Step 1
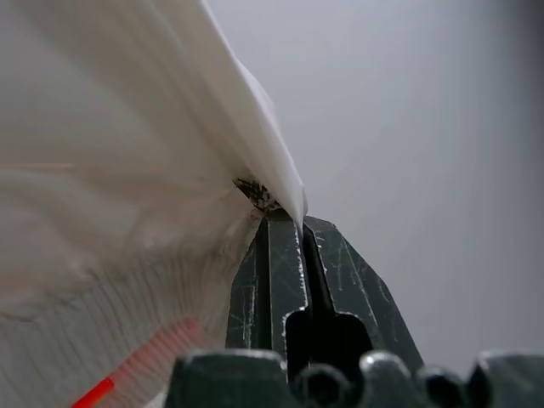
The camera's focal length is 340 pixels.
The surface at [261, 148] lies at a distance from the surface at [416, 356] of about 51 millimetres.
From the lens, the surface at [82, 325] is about 101 millimetres away.
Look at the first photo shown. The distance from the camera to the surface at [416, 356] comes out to 55 millimetres.
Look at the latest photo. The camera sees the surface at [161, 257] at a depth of 106 millimetres.
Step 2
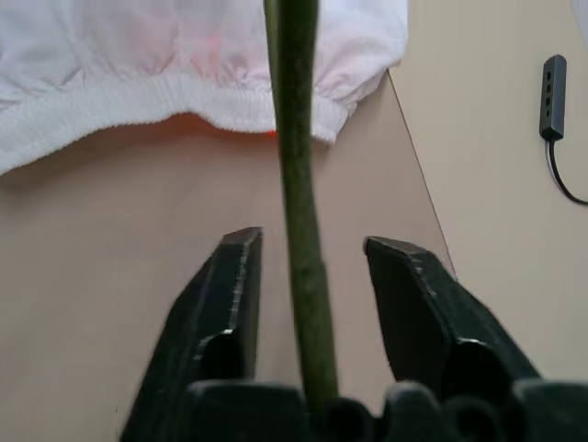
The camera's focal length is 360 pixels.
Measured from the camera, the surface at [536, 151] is 425 millimetres away.
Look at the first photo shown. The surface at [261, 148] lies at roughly 78 millimetres from the camera.
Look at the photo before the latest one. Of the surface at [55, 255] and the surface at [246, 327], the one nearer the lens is the surface at [246, 327].
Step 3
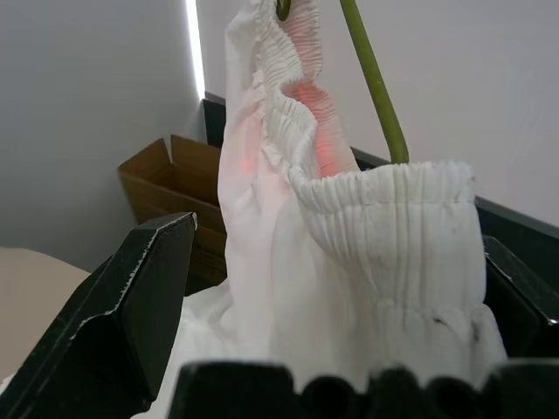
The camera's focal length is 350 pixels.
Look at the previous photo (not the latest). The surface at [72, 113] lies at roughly 183 millimetres from the camera.
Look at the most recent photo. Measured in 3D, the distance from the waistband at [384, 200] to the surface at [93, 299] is 55 millimetres.
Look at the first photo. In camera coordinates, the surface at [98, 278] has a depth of 102 millimetres.
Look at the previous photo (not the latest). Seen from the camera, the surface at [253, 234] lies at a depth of 81 millimetres.
